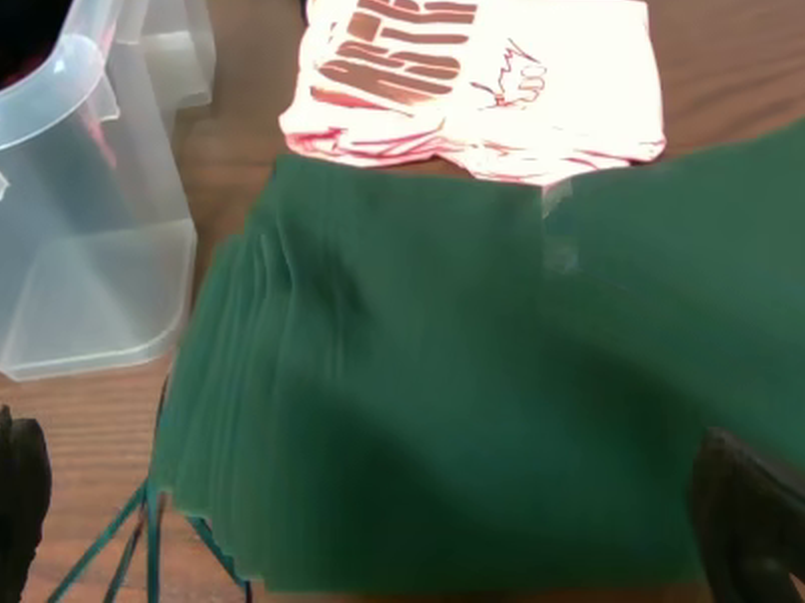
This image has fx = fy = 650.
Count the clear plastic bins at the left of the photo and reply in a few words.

One clear bin.

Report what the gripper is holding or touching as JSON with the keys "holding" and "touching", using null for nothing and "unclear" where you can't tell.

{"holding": null, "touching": "unclear"}

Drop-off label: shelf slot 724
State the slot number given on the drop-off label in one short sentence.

The drop-off label gives slot 724.

After going 9 in forward, am I still short of the folded green cloth near (553, 363)? Write 1 for yes and 0 for no.

0

What's the sideways correction so the jaws line up with the folded green cloth near (553, 363)?

2.4 in to the right.

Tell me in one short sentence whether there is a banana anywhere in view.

No, there is no banana in view.

